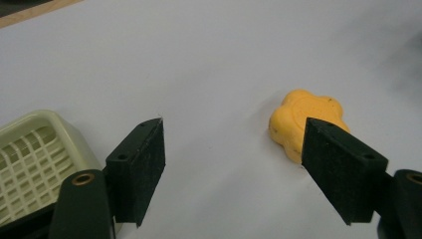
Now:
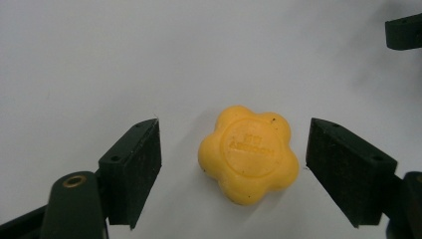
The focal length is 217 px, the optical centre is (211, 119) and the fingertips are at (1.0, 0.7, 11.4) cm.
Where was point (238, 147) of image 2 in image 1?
[305, 114]
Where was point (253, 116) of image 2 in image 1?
[314, 96]
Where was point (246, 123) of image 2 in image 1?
[309, 100]
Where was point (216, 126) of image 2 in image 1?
[285, 101]
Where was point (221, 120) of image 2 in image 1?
[290, 97]
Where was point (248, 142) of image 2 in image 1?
[312, 112]
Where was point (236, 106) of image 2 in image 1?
[300, 89]
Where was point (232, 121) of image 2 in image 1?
[299, 98]
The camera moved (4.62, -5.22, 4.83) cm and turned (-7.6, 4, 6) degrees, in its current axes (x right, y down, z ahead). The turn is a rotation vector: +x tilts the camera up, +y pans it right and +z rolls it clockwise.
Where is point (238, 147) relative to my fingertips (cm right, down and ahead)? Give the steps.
Same point in image 1: (305, 114)
Lens distortion: small
With the camera's turn undone = (305, 114) rotated by (7.6, -4, -6) degrees = (286, 77)
Shift in y = 77 - 147 = -70 px
Pixels from centre = 77 - 119 = -42 px
Depth = (focal length * move down - pixels from centre * move ahead) / shift = (217 * (-5.22) - (-42) * 4.83) / (-70) = (-1132.74 - (-202.86)) / (-70) = -929.88 / (-70) = 13.3 cm
Right of the camera = (x - centre x) * depth / focal length = (238 - 211) * 13.3 / 217 = 1.7 cm
Down from the camera = (y - centre y) * depth / focal length = (147 - 119) * 13.3 / 217 = 1.7 cm
Offset = (right, down, depth) - fingertips = (1.7, 1.7, 13.3) - (1.0, 0.7, 11.4) = (0.7, 1.0, 1.9) cm
If I closed now, would that point be between the fingertips? maybe
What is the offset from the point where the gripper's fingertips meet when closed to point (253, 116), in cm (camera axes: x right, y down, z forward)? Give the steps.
Same point in image 1: (314, 96)
Lens distortion: small
With the camera's turn undone = (314, 96) rotated by (7.6, -4, -6) degrees = (294, 58)
Shift in y = 58 - 116 = -58 px
Pixels from centre = 58 - 119 = -61 px
Depth = (focal length * move down - pixels from centre * move ahead) / shift = (217 * (-5.22) - (-61) * 4.83) / (-58) = (-1132.74 - (-294.63)) / (-58) = -838.11 / (-58) = 14.5 cm
Right of the camera = (x - centre x) * depth / focal length = (253 - 211) * 14.5 / 217 = 2.8 cm
Down from the camera = (y - centre y) * depth / focal length = (116 - 119) * 14.5 / 217 = -0.2 cm
Offset = (right, down, depth) - fingertips = (2.8, -0.2, 14.5) - (1.0, 0.7, 11.4) = (1.8, -0.9, 3.1) cm
If I closed now, would that point be between the fingertips? no
